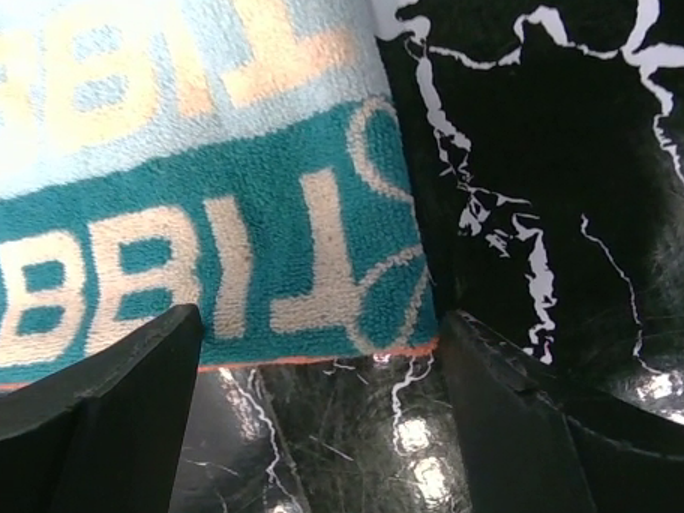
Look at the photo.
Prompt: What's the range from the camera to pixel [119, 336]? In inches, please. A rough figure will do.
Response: 6 in.

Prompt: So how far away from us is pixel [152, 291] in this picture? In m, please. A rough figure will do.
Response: 0.16 m.

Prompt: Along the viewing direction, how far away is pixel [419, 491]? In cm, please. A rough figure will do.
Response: 17 cm.

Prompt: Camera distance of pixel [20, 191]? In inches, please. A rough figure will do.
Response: 7 in.

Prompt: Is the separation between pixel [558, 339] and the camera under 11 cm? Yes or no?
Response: No.

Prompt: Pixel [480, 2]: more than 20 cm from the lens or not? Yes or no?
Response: No.

